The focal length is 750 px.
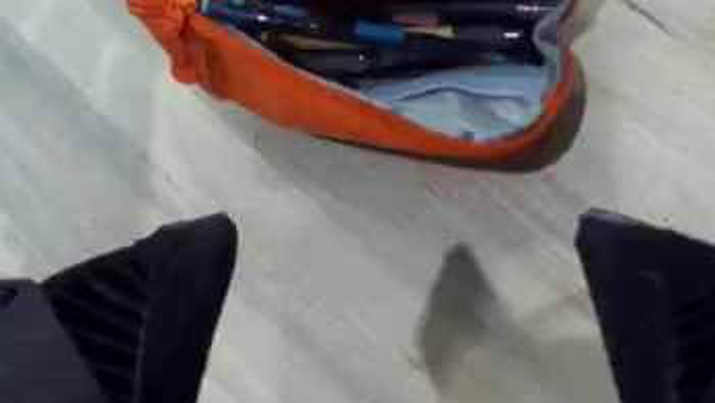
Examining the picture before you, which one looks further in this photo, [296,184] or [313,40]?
[296,184]

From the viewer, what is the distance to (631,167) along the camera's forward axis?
0.36 meters

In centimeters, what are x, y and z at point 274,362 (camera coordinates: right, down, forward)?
(-4.5, 8.9, 42.1)

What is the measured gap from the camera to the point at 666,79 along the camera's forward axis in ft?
1.17

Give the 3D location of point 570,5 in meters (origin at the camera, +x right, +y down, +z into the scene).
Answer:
(0.097, -0.090, 0.335)

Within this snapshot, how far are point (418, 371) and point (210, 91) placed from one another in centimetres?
18.0

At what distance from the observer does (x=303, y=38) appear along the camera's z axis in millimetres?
360

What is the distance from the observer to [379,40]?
35.9 cm

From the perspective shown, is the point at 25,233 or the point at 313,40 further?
the point at 25,233

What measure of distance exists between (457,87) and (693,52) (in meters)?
0.12

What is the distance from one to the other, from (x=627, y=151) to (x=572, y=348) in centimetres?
10.0

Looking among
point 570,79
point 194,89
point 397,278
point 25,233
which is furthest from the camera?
point 25,233

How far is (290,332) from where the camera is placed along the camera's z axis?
0.42m

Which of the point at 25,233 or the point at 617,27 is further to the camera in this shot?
the point at 25,233

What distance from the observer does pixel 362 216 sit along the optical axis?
0.41 m

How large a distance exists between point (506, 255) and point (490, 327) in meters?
0.04

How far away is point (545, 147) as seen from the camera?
1.229 ft

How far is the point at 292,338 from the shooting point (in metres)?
0.42

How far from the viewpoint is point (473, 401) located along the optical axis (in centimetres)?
38.0

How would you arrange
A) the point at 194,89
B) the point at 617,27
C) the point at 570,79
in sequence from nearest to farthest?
the point at 570,79, the point at 617,27, the point at 194,89

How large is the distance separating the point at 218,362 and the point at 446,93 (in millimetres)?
204

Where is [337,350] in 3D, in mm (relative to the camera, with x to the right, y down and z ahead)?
(-10, 80, 408)

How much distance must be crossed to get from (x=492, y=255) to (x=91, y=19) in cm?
29.2
